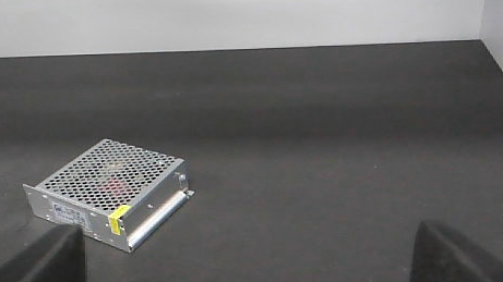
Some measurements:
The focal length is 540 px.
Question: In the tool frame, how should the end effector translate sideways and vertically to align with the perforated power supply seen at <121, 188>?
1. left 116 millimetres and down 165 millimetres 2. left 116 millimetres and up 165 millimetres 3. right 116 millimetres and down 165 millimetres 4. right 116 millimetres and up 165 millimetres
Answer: 1.

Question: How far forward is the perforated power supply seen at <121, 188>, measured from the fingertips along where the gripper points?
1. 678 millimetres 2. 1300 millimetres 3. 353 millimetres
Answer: 3.

